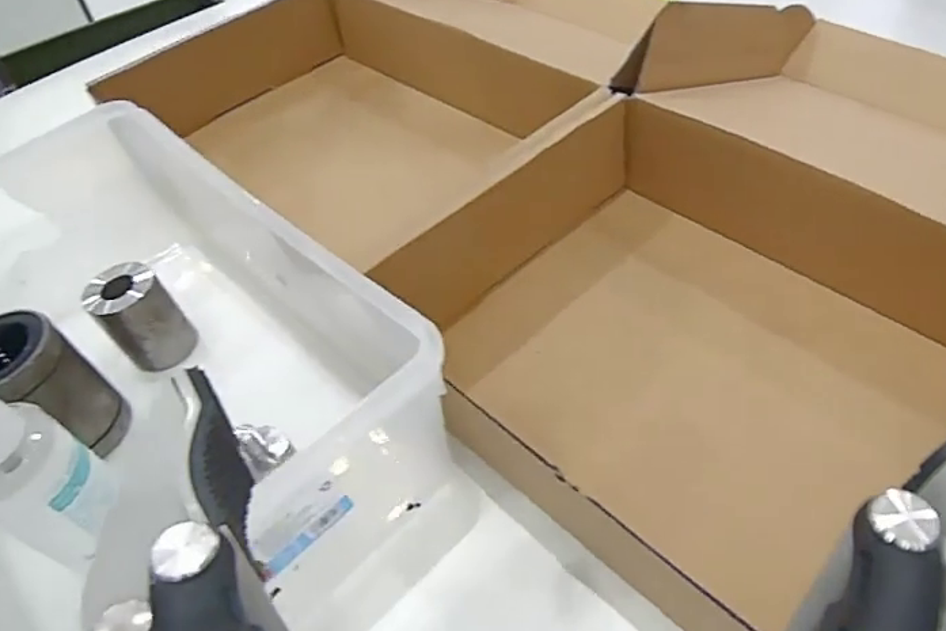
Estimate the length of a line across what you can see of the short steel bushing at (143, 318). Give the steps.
Physical size ≈ 3.6 cm
Endpoints: (113, 341), (172, 298)
Size in pixels = √((172 - 113)² + (341 - 298)²) = 73 px
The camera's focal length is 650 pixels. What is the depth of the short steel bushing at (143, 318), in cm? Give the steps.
Depth = focal length · physical size / size in pixels = 650 · 3.6 / 73 = 32.1 cm
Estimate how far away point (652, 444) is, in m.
0.308
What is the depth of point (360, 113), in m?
0.517
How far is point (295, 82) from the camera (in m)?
0.557
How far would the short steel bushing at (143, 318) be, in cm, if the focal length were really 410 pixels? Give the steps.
Depth = focal length · physical size / size in pixels = 410 · 3.6 / 73 = 20.2 cm
